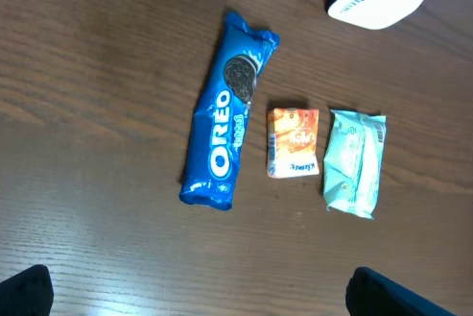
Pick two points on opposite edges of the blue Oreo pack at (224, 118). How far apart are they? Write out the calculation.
Actual span ≈ 18.5 cm
Endpoints: (200, 204), (250, 29)
Apparent span = √((250 - 200)² + (204 - 29)²) = 182 px
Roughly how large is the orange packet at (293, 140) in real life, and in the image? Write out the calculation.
Actual span ≈ 7.2 cm
Endpoints: (293, 109), (293, 176)
Apparent span = 176 - 109 = 67 px
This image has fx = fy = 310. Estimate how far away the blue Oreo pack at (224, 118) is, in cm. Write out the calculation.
Depth = focal length × actual span / apparent span = 310 × 18.5 / 182 = 31.5 cm
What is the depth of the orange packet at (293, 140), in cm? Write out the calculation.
Depth = focal length × actual span / apparent span = 310 × 7.2 / 67 = 33.3 cm
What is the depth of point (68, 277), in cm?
30.9
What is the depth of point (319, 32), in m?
0.36
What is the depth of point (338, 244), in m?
0.40
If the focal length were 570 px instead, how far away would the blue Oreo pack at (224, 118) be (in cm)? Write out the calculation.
Depth = focal length × actual span / apparent span = 570 × 18.5 / 182 = 57.9 cm
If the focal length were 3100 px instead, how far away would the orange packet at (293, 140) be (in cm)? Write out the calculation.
Depth = focal length × actual span / apparent span = 3100 × 7.2 / 67 = 333.1 cm
